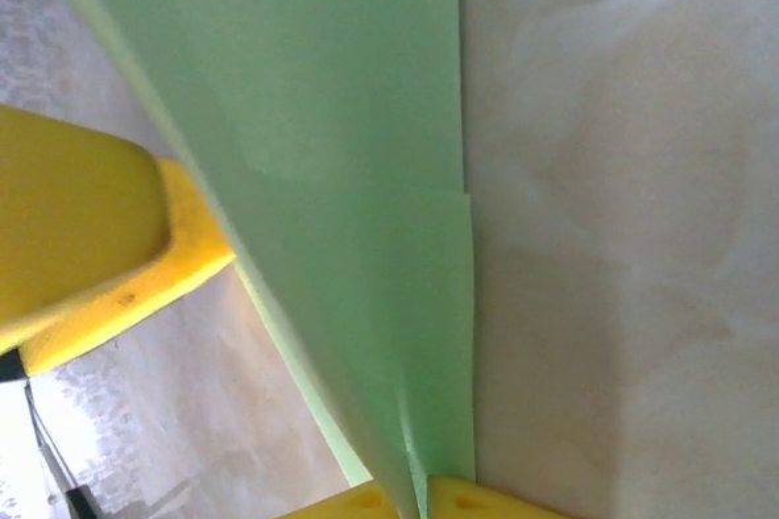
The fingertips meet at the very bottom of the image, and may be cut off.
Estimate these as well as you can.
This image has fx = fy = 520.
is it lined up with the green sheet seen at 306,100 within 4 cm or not No
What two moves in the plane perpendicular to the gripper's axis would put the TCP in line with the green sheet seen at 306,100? 0.018 m left, then 0.066 m up
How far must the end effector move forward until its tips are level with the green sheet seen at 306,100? Roughly 0.016 m
